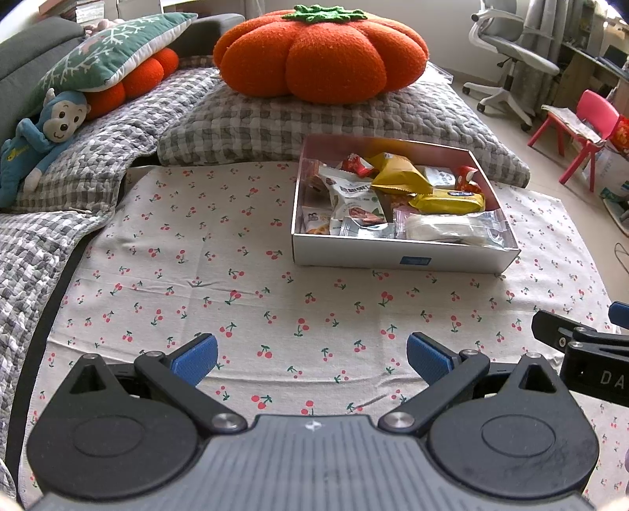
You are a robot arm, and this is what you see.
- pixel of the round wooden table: Round wooden table not visible
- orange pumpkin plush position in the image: (320, 53)
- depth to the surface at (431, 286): 29 centimeters
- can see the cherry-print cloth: True
